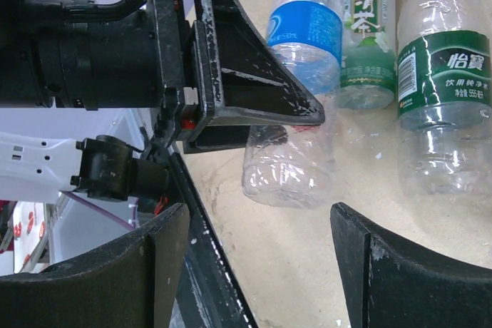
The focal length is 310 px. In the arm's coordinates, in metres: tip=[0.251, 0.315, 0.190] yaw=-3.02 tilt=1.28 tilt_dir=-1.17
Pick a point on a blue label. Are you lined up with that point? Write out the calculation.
Blue label: pixel (306, 23)
Going straight down, the gripper lands at: (392, 232)
Error right in the picture ≈ 0.003 m
Error up in the picture ≈ 0.138 m
Picture right, in the arm's axes = (cos(yaw), sin(yaw)) = (cos(-3.02), sin(-3.02)) = (-0.993, -0.121)
Picture up, in the arm's axes = (-sin(yaw), cos(yaw)) = (0.121, -0.993)
Move = error right * picture right + error up * picture up = 0.003 * (-0.993, -0.121) + 0.138 * (0.121, -0.993) = (0.014, -0.137) m
Target = tip + move = (0.251, 0.315) + (0.014, -0.137) = (0.265, 0.178) m
Distance to move = sqrt(0.014^2 + (-0.137)^2) = 0.138 m
Lined up (within 0.02 m)? 0.138 >= 0.02, so no
